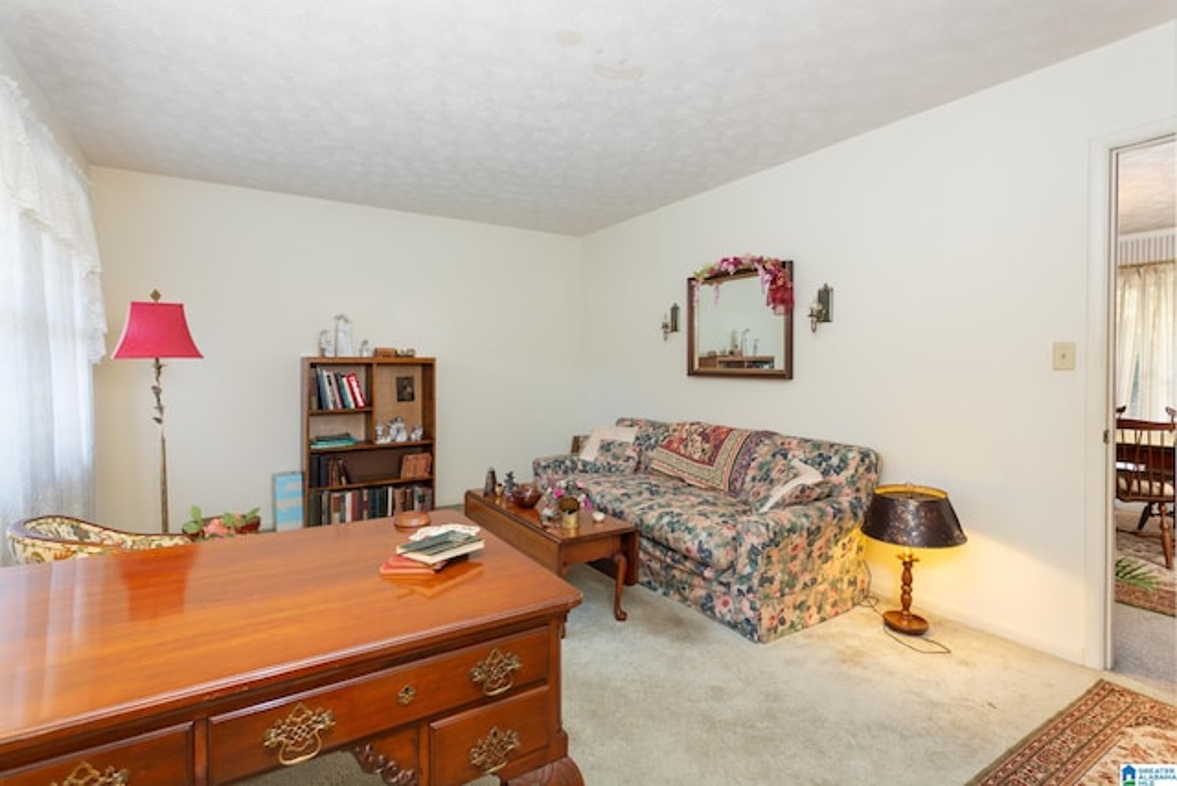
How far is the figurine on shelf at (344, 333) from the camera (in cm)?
437.5
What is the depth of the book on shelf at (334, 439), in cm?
425.8
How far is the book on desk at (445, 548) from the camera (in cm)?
142.0
